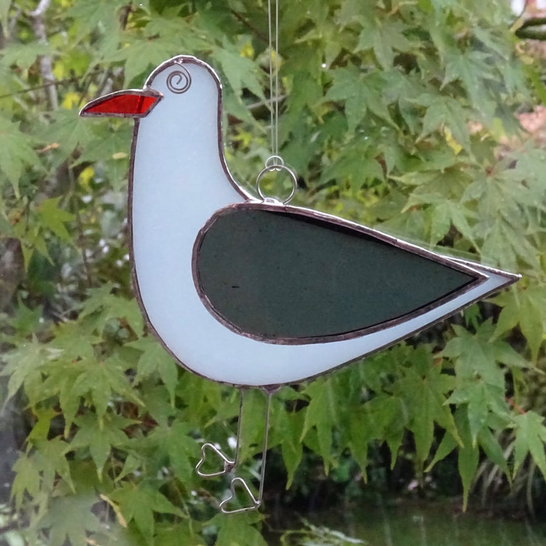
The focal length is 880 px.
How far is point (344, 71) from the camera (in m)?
0.44
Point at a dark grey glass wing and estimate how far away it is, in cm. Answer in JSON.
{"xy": [315, 275], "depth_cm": 32.7}
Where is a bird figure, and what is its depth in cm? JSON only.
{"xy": [262, 255], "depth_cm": 32.7}
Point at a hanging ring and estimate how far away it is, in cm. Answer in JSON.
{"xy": [277, 169], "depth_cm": 37.3}
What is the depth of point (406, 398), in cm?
46.9
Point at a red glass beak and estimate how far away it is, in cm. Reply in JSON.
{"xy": [122, 104], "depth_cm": 32.7}
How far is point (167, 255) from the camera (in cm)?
33.3
